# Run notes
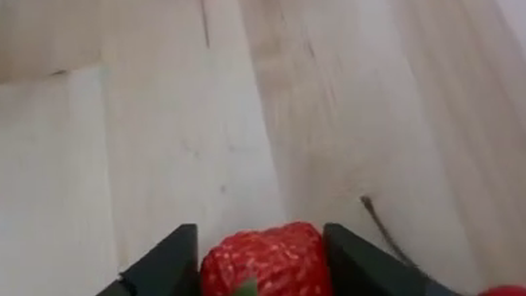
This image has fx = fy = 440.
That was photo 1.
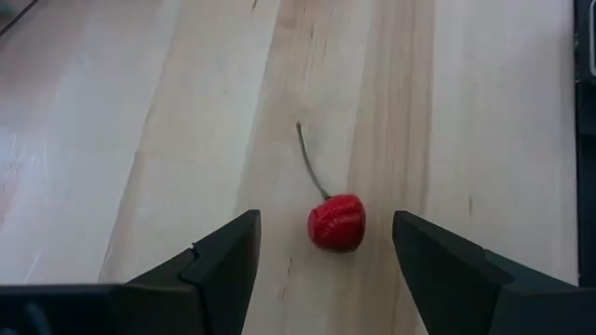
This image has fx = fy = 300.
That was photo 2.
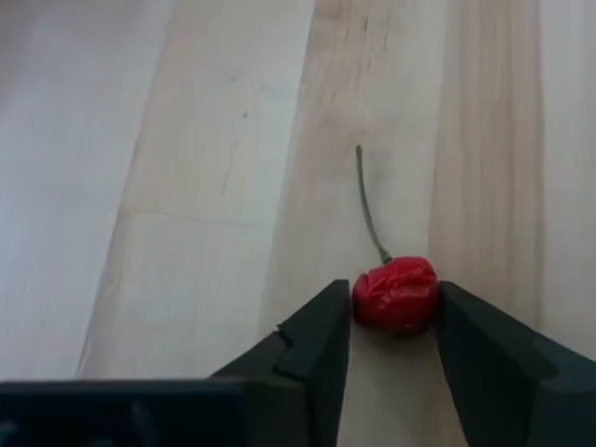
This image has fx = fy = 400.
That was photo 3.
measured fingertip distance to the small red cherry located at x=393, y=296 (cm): 1
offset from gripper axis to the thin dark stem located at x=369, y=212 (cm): left 1 and up 2
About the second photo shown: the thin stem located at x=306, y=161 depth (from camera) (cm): 13
